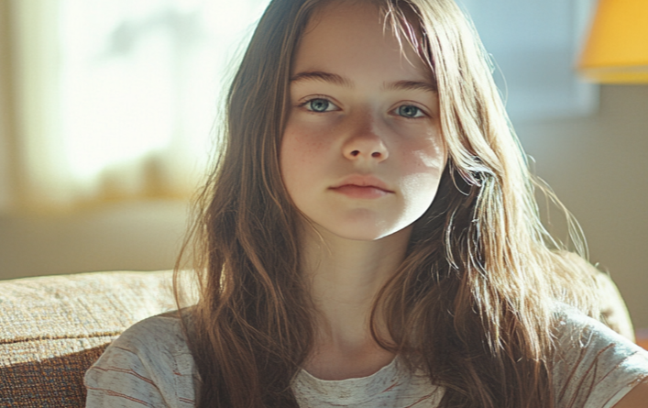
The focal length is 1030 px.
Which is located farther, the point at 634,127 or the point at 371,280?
the point at 634,127

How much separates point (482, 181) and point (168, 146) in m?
1.49

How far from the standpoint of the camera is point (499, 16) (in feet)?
7.61

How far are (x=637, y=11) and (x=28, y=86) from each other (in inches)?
58.9

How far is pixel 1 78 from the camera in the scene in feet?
8.42

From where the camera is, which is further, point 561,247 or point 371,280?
point 561,247

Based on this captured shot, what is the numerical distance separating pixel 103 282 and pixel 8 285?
0.10 meters

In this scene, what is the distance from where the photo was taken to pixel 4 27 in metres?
2.58

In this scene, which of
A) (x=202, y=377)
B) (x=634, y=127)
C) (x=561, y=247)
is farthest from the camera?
(x=634, y=127)

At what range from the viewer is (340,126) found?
931 mm

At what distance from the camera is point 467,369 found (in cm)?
97

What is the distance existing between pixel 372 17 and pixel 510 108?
1433 millimetres

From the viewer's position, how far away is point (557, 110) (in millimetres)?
2323

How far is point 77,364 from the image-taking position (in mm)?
988

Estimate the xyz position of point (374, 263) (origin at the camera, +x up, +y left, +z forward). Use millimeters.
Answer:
(-60, -51, 1031)

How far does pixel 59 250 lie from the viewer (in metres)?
2.70

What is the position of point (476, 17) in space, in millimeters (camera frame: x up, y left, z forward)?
(424, -347, 2335)

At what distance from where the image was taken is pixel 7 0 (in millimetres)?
2568

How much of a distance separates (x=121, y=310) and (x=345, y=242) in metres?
0.26

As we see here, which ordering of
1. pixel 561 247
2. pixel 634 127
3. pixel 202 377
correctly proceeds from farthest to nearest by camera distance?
pixel 634 127, pixel 561 247, pixel 202 377

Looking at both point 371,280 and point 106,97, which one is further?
point 106,97

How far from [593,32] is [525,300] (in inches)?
32.5

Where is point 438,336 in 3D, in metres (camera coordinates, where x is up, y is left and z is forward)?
(-0.13, -0.11, 1.01)
